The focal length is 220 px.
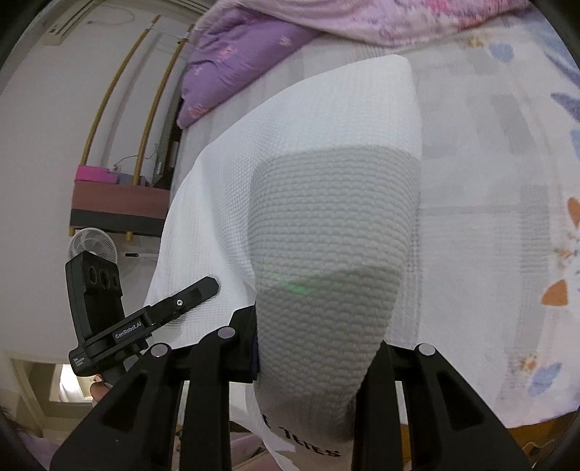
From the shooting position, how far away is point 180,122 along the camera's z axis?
847mm

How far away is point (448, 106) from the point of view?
0.22m

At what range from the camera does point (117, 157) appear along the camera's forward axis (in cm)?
151.1

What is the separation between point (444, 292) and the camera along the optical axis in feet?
0.74

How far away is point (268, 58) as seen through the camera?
1.603 ft

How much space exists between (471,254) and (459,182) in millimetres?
93

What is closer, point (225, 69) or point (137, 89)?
point (225, 69)

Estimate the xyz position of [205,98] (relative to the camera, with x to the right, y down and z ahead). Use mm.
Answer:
(-319, -526, 686)

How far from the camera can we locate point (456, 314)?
0.684 feet

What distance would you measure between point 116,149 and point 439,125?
7.580 feet

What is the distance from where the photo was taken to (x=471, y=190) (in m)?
0.21

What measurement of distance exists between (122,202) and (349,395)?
1.72 m

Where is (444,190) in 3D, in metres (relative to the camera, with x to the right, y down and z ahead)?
(0.200, -0.060, 0.235)

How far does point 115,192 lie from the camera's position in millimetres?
1207

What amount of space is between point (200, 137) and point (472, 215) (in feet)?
2.96

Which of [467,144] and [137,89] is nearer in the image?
[467,144]

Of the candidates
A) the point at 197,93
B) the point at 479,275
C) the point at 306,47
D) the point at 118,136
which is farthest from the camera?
the point at 118,136

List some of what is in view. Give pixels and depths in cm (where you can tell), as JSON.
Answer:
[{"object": "fan", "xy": [94, 246]}, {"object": "shelf", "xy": [116, 203], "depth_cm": 121.0}]
